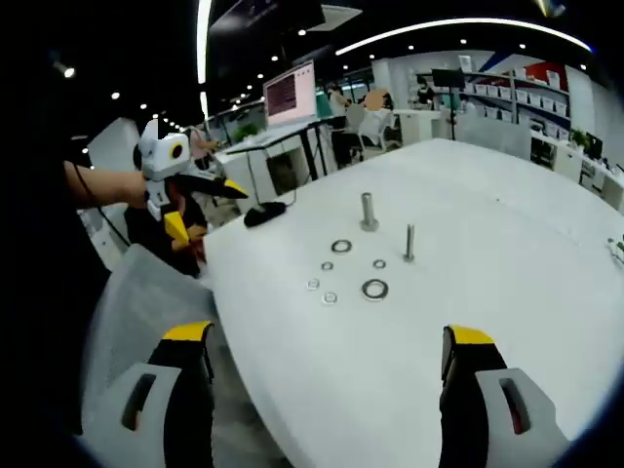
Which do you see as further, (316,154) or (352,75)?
(352,75)

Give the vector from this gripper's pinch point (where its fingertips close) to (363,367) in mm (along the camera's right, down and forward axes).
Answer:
(41, 71, 54)

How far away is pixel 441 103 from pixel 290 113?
12.116ft

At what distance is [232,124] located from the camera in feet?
12.848

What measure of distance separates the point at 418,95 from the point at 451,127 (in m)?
0.966

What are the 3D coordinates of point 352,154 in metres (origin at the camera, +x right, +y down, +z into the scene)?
(0.404, -1.025, 2.372)

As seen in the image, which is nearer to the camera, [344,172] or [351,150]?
[344,172]

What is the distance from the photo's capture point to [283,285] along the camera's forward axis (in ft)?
0.992

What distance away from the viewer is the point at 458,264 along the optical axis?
0.252 m

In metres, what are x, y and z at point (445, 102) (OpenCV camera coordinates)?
(2.307, -2.487, 2.671)

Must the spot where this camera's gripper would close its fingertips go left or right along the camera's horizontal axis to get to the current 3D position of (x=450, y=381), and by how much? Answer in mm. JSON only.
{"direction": "right", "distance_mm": 48}

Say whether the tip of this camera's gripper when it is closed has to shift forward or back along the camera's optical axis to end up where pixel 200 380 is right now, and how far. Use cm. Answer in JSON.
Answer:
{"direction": "back", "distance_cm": 7.1}

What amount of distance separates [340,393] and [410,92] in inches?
184.40

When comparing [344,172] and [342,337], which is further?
[344,172]

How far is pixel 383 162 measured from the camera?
675 millimetres

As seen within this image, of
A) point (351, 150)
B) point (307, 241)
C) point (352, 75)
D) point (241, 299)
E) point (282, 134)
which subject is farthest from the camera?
point (352, 75)

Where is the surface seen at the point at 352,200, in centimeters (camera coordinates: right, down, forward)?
(7.7, -8.9, 47.6)

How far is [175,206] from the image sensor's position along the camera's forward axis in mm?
274

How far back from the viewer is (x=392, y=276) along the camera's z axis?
27.1 centimetres

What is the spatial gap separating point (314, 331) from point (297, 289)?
0.075 meters

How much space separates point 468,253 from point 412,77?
4555 millimetres

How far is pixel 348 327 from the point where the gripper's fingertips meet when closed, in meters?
0.111

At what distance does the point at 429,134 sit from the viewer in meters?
2.823

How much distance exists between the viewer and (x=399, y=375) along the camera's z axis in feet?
0.529

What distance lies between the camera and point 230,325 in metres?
0.255

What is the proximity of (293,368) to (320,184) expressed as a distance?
505 mm

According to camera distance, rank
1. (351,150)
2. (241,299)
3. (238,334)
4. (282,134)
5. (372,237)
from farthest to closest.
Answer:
(351,150) > (282,134) > (372,237) > (241,299) > (238,334)
